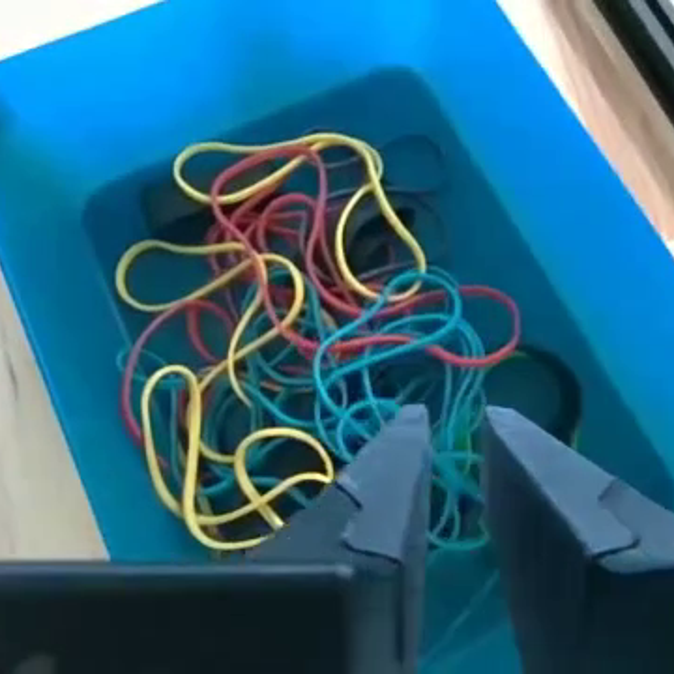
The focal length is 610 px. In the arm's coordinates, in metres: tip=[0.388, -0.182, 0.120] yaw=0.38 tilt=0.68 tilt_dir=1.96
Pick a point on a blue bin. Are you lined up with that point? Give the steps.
Blue bin: pixel (17, 206)
Going straight down, the gripper lands at: (439, 485)
Error right in the image: about -0.145 m
Error up in the image: about 0.091 m
Image right, in the arm's axes = (cos(yaw), sin(yaw)) = (cos(0.38), sin(0.38)) = (0.929, 0.371)
Image up, in the arm's axes = (-sin(yaw), cos(yaw)) = (-0.371, 0.929)
Move = error right * image right + error up * image up = -0.145 * (0.929, 0.371) + 0.091 * (-0.371, 0.929) = (-0.168, 0.031) m
Target = tip + move = (0.388, -0.182) + (-0.168, 0.031) = (0.220, -0.151) m
Distance to move = sqrt((-0.168)^2 + 0.031^2) = 0.171 m
Lined up (within 0.02 m)? 0.171 >= 0.02, so no
